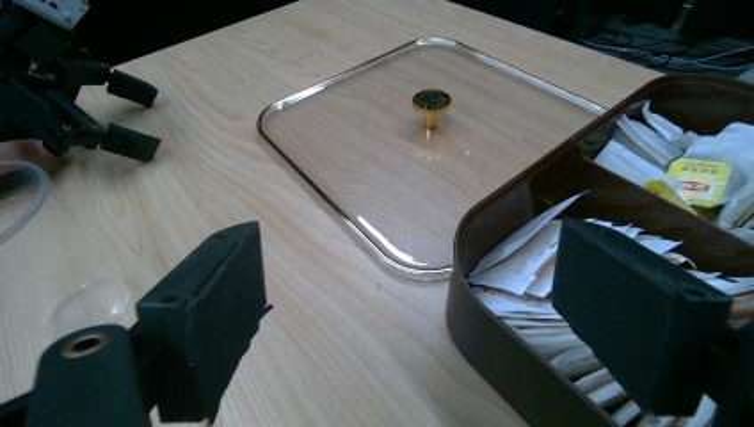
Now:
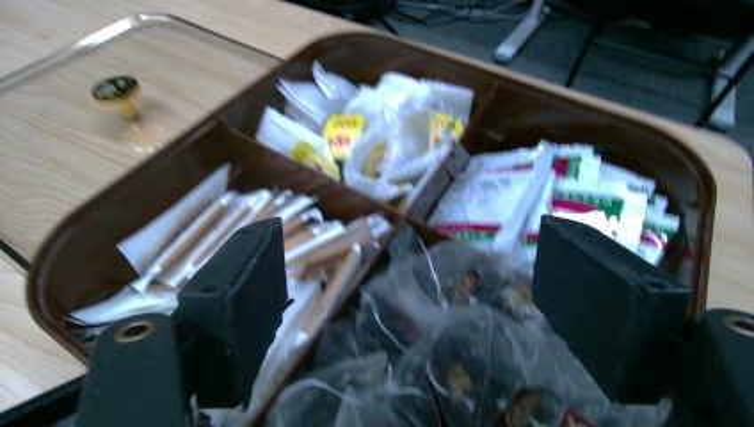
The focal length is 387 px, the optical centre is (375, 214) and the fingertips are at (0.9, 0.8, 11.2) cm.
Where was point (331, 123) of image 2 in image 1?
[677, 165]
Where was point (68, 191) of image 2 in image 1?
[387, 184]
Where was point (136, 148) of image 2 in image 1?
[435, 154]
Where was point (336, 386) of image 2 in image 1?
out of view
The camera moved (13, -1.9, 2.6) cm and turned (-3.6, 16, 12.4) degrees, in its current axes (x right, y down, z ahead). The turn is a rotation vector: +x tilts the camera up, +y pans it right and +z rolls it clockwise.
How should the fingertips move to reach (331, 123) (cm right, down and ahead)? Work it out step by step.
Match in image 1: (677, 165)
Lens distortion: small
Corrected for the turn = (677, 165) rotated by (3.6, -16, -12.4) degrees = (518, 104)
Shift in x = 518 - 331 = 187 px
Pixels from centre = 518 - 375 = 143 px
Depth = (focal length * move right - pixels from centre * move ahead) / shift = (387 * 13 - 143 * 2.6) / 187 = (5031 - 371.8) / 187 = 4659.2 / 187 = 24.9 cm
Right of the camera = (x - centre x) * depth / focal length = (331 - 375) * 24.9 / 387 = -2.8 cm
Down from the camera = (y - centre y) * depth / focal length = (123 - 214) * 24.9 / 387 = -5.9 cm
From the fingertips = (right, down, depth) - fingertips = (-2.8, -5.9, 24.9) - (0.9, 0.8, 11.2) = (-3.7, -6.7, 13.7) cm
Is that point where the fingertips would close? no
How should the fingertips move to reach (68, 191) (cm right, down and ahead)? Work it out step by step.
Match in image 1: (387, 184)
Lens distortion: small
Corrected for the turn = (387, 184) rotated by (3.6, -16, -12.4) degrees = (268, 168)
Shift in x = 268 - 68 = 200 px
Pixels from centre = 268 - 375 = -107 px
Depth = (focal length * move right - pixels from centre * move ahead) / shift = (387 * 13 - (-107) * 2.6) / 200 = (5031 - (-278.2)) / 200 = 5309.2 / 200 = 26.5 cm
Right of the camera: about -21.2 cm
Down from the camera: about -1.6 cm
From the fingertips = (right, down, depth) - fingertips = (-21.2, -1.6, 26.5) - (0.9, 0.8, 11.2) = (-22.1, -2.4, 15.3) cm
Is that point where the fingertips would close? no
